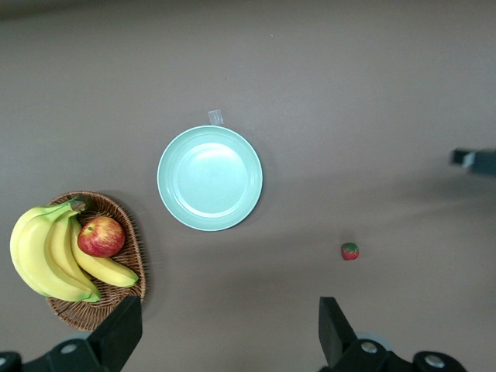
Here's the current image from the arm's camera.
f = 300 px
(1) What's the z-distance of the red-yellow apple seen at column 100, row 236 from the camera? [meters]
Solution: ~0.53 m.
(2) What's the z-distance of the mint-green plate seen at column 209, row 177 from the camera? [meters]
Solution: ~0.58 m.
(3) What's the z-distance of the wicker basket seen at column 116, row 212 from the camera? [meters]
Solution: ~0.57 m.
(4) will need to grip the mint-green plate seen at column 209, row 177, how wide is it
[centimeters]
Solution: ~20 cm.
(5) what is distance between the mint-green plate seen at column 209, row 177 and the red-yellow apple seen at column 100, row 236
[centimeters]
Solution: ~22 cm.
